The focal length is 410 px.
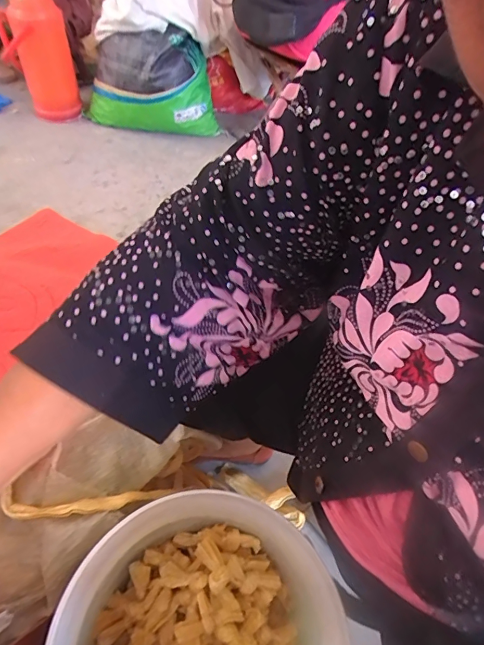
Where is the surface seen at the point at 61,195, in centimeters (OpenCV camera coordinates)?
(-48.7, -34.1, 111.0)

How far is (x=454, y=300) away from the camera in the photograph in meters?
0.20

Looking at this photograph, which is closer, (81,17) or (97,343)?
(97,343)

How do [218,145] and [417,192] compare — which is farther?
[218,145]

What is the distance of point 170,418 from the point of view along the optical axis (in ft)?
0.98

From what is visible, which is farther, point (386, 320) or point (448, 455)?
point (386, 320)

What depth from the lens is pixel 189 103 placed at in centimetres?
126.3

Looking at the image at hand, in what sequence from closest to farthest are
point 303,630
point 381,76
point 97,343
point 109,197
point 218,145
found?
1. point 381,76
2. point 97,343
3. point 303,630
4. point 109,197
5. point 218,145

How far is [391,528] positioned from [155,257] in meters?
0.24

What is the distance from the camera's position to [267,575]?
483 mm

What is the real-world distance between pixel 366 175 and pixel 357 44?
0.06m

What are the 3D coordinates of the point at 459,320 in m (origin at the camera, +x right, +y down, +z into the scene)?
(0.104, -0.001, 0.197)

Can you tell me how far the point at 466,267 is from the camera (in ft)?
0.61

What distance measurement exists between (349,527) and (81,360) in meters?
0.23

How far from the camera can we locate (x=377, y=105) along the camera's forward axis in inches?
7.96

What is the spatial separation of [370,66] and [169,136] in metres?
1.26

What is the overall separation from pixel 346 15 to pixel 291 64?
107.5cm

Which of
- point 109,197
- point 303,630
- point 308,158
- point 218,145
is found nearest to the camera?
point 308,158

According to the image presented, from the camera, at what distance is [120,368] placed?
0.26 meters

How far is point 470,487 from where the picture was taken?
0.695ft

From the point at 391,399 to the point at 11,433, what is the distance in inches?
8.78

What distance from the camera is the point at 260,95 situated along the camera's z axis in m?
1.43

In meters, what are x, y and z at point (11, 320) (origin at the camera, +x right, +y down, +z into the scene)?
(-0.308, -0.003, 0.551)
